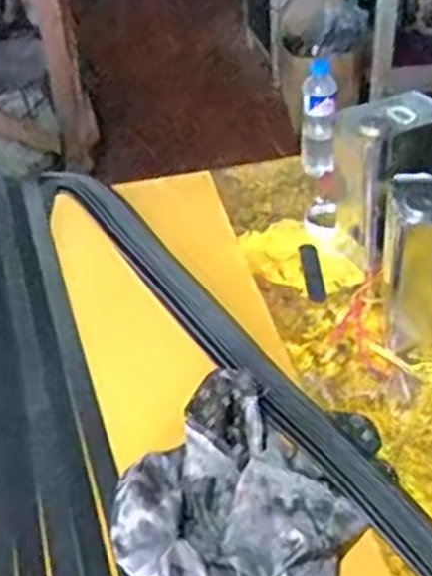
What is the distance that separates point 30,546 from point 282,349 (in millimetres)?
397

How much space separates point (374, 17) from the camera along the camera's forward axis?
259.3 centimetres

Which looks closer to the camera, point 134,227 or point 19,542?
point 19,542

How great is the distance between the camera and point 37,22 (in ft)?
7.836

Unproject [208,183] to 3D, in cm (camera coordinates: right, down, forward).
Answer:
(-1.1, -18.4, 132.9)

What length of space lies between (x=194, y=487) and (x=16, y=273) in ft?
1.587

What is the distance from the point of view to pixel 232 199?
1.301m

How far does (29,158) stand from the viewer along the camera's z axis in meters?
2.481

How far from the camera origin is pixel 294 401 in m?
0.910

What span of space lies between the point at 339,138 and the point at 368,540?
576 millimetres

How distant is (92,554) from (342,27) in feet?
7.135

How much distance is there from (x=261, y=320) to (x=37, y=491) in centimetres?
37.3

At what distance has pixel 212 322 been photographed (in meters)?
1.051

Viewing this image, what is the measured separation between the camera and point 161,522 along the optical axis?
2.576ft

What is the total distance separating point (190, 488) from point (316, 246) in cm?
49.7

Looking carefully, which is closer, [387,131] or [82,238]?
[387,131]

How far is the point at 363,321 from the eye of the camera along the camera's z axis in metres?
1.024

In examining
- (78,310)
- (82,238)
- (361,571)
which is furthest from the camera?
(82,238)

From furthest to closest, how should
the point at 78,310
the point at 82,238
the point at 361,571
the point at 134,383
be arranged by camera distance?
1. the point at 82,238
2. the point at 78,310
3. the point at 134,383
4. the point at 361,571

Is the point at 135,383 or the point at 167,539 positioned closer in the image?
the point at 167,539

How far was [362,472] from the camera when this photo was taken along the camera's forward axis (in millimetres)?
822

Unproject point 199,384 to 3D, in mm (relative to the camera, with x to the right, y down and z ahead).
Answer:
(-18, 118, 930)

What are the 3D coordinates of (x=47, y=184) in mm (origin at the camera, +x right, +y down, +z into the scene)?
(-290, -182, 1359)
